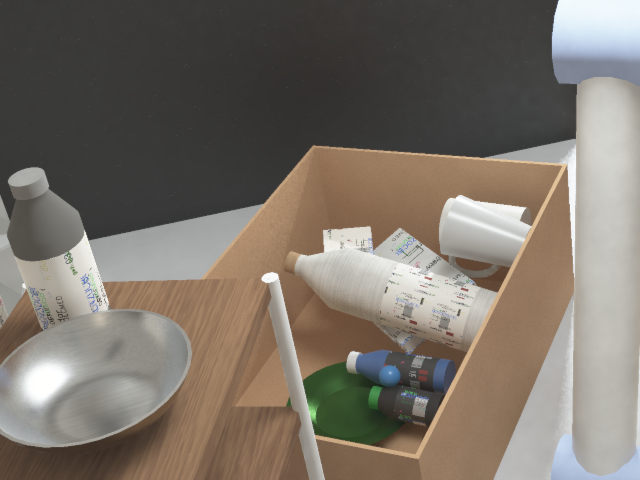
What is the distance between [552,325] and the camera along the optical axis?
1635mm

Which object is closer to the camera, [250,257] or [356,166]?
[250,257]

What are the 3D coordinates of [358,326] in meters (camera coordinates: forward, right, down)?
(1.746, 0.058, 0.131)

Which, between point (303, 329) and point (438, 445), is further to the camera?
point (303, 329)

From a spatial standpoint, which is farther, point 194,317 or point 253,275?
point 253,275

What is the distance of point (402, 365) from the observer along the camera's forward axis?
155.1 centimetres

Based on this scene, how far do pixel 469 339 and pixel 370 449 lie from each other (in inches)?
13.25

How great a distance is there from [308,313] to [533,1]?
66.8cm

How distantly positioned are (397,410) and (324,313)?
0.322 m

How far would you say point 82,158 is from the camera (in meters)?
2.014

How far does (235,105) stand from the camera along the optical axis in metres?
1.997

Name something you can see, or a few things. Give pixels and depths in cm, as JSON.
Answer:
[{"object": "cup", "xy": [482, 233], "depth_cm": 152.6}, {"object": "bottle", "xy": [395, 295], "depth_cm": 152.4}]

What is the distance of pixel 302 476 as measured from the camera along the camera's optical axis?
4.202 feet

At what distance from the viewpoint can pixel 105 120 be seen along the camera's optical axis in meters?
1.982

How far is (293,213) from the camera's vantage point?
1.742 meters

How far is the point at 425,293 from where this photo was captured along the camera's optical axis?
1516mm

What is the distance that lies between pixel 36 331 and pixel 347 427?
0.628 m

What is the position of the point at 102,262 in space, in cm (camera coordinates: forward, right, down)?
(203.1, -38.4, 4.0)
